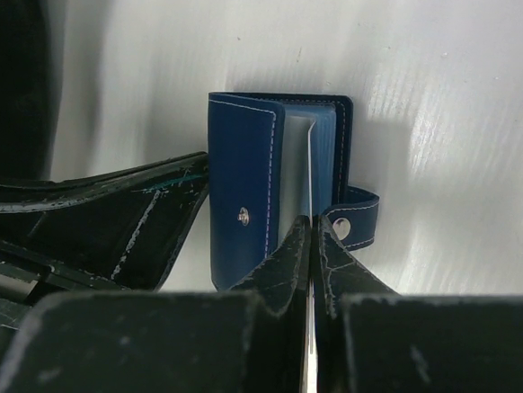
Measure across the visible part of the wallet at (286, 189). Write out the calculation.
Real size ≈ 7.5 cm
Edges: (209, 191), (362, 189)
Size in the image = √((362 − 209)² + (191 − 189)²) = 153 px
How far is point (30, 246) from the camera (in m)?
0.16
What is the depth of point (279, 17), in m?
0.19
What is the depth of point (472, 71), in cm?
15.5
